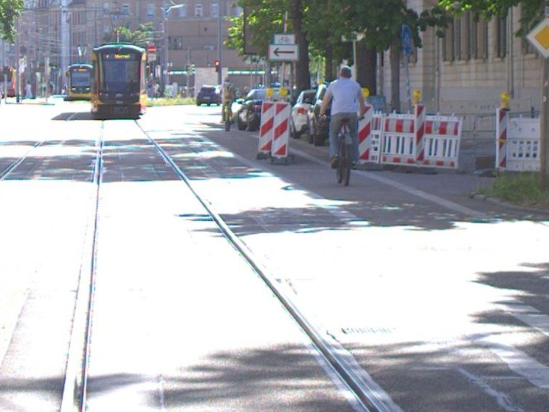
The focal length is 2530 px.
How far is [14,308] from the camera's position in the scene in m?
17.5

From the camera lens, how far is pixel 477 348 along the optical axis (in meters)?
15.1

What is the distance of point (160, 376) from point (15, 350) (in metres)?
1.55

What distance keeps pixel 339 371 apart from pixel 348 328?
2349mm

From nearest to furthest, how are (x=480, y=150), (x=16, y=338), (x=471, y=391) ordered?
(x=471, y=391) < (x=16, y=338) < (x=480, y=150)

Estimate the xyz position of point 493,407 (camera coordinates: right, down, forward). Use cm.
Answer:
(105, 96, 1226)

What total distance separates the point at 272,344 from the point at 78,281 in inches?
196

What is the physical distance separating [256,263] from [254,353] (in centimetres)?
702

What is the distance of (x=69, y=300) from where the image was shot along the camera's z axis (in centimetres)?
1803

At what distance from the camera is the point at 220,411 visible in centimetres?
1211

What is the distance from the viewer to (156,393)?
12669 mm

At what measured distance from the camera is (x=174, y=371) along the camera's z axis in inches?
534

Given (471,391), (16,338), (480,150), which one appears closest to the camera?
(471,391)

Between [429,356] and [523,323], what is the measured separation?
2186mm

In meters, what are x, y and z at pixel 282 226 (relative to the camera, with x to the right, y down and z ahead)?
(0.10, 0.22, 27.85)

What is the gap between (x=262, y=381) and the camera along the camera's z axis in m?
13.3

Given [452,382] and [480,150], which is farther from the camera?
[480,150]

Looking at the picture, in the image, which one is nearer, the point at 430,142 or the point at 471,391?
the point at 471,391

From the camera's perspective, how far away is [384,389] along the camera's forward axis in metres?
13.1

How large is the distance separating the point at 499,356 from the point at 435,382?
1.33m

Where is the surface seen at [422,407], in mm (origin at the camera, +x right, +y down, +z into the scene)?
(714, 965, 12322)

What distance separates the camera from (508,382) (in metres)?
13.3
